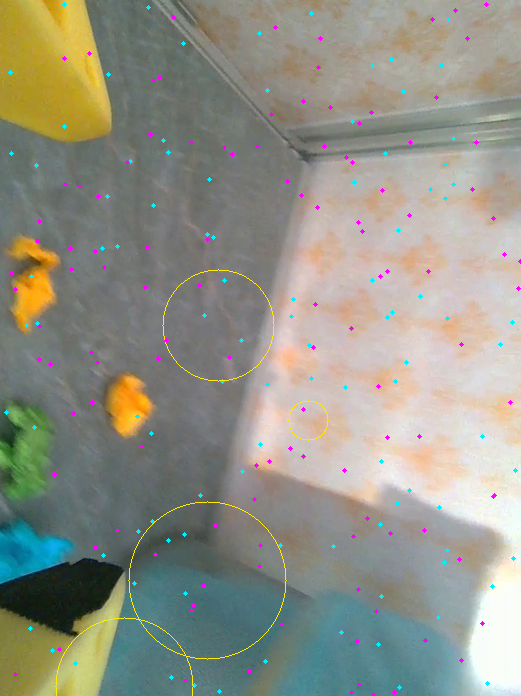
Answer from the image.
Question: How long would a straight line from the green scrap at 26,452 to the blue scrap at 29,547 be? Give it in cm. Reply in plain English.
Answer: Somewhere around 7.3cm.

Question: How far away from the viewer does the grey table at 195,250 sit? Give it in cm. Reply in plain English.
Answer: I'd estimate 42.1cm.

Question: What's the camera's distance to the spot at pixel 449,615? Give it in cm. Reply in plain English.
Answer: It's about 41.1cm away.

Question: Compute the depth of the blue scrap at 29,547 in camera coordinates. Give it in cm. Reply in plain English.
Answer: Somewhere near 30.5cm.

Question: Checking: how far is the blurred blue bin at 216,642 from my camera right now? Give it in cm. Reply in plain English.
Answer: About 32.8cm.

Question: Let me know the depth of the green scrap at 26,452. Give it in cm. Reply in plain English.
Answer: Looks like 29.2cm.

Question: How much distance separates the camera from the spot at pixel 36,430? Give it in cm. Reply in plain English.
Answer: Depth: 30.3cm.

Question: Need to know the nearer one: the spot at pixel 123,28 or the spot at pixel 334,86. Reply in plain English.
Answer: The spot at pixel 123,28, it seems.

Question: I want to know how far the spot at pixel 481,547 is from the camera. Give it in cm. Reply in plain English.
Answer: Close to 40.6cm.

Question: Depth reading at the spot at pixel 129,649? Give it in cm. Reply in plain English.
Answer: I'd say 34.1cm.

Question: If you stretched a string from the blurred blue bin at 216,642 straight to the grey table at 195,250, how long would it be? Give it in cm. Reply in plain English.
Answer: Approximately 33.7cm.

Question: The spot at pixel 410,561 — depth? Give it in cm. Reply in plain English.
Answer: It's roughly 43.7cm from the lens.

